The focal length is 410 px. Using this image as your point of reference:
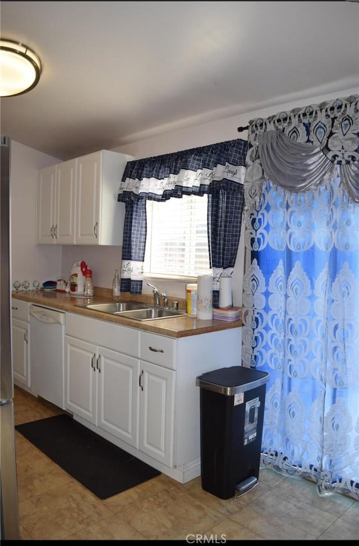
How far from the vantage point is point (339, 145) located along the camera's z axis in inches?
87.3

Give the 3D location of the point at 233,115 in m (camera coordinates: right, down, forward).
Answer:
(0.37, -1.10, 2.89)

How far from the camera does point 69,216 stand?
12.6 ft

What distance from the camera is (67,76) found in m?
2.70

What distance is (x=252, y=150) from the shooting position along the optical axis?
2.64 m

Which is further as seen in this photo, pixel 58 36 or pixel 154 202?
pixel 154 202

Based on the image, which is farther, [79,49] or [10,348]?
[79,49]

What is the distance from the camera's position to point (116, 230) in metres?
3.61

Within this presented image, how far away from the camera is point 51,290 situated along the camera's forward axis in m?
4.32

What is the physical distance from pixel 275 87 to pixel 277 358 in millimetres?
1628

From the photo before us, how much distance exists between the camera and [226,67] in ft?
7.58

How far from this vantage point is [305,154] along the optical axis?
234 cm

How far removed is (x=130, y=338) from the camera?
2652mm

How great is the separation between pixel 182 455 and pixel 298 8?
2340 mm

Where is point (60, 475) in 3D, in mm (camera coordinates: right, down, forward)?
(-707, 1207, 2471)

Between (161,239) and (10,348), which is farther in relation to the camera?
(161,239)

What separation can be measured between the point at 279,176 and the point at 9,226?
61.1 inches

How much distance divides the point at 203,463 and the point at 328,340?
3.21 ft

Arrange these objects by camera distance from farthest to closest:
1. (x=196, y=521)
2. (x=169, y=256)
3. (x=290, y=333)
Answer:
(x=169, y=256)
(x=290, y=333)
(x=196, y=521)

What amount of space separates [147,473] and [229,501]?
537mm

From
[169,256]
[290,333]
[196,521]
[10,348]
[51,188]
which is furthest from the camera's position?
[51,188]

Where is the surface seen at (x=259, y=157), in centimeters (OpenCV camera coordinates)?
(50, -72, 257)

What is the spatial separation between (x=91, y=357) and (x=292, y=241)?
1.63 m
